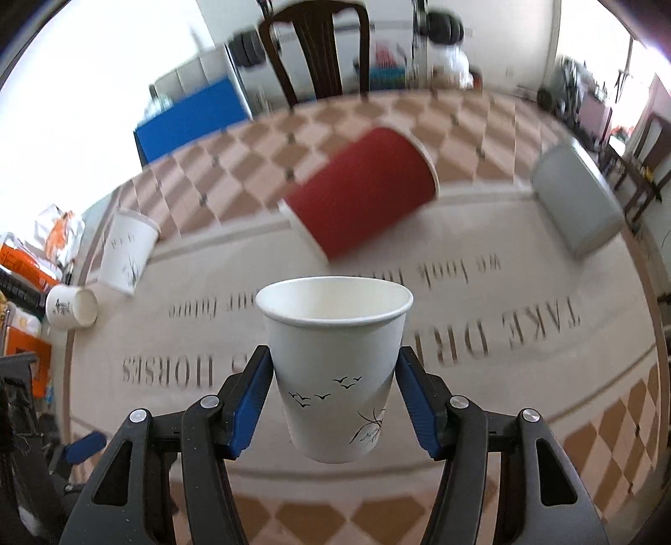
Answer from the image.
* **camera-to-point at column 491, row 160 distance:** 233 mm.
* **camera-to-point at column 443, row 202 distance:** 216 mm.
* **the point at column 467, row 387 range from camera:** 150 mm.
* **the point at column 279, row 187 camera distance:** 254 mm.
